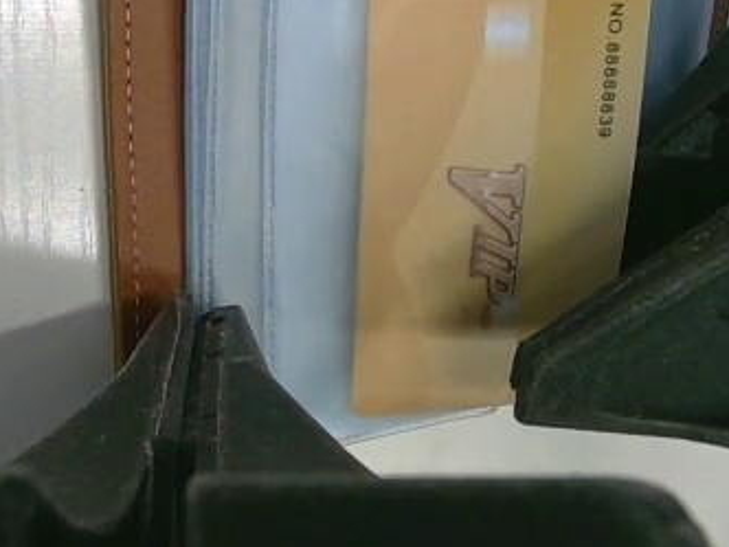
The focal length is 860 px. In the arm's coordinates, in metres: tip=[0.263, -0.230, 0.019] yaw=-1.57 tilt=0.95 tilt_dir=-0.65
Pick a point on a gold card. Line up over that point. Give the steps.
Gold card: pixel (501, 113)
Spot straight below the gripper: (186, 316)
Offset right in the picture ≈ 0.048 m
Offset up in the picture ≈ 0.036 m
Picture right, in the arm's axes = (cos(yaw), sin(yaw)) = (cos(-1.57), sin(-1.57)) = (0.001, -1.000)
Picture up, in the arm's axes = (-sin(yaw), cos(yaw)) = (1.000, 0.001)
Move = offset right × picture right + offset up × picture up = 0.048 × (0.001, -1.000) + 0.036 × (1.000, 0.001) = (0.036, -0.048) m
Target = tip + move = (0.263, -0.230) + (0.036, -0.048) = (0.299, -0.278) m
Length of the move = √(0.036² + (-0.048)²) = 0.060 m
Lined up already (within 0.02 m)? 0.060 ≥ 0.02, so no
